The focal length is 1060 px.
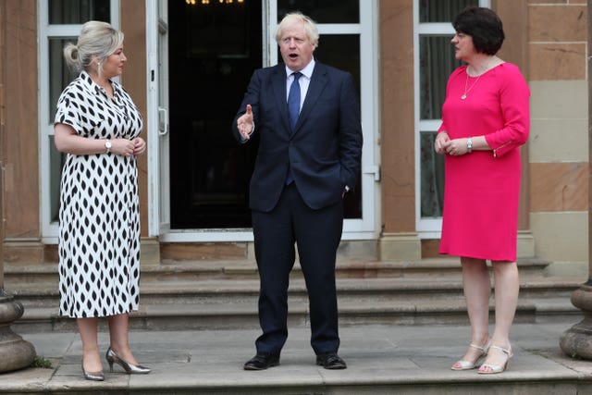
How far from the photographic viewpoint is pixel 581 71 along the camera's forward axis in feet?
27.1

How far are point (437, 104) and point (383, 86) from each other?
685mm

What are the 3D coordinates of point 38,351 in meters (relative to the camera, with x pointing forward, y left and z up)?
(6.40, 1.56, -0.93)

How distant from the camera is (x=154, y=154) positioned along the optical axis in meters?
8.12

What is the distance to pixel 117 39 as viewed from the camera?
5430 millimetres

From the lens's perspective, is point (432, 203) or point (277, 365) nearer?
point (277, 365)

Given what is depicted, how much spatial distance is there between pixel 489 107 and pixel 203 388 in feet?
6.77

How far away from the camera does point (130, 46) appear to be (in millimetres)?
8125

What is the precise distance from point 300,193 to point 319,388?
104 cm

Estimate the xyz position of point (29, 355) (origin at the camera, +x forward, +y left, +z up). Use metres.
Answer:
(5.65, 1.43, -0.85)

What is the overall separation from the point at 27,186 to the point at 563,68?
426cm

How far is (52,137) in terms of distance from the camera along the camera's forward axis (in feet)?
27.6

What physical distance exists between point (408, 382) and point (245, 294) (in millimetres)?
2453

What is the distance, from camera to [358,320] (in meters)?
7.37

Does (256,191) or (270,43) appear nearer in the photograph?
(256,191)

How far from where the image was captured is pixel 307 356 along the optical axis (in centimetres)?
612

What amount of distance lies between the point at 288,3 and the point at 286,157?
337cm

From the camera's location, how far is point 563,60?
8234 mm

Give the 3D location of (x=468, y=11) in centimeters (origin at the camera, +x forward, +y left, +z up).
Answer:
(557, -91, 98)

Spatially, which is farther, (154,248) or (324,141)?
(154,248)

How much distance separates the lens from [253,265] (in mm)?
8203
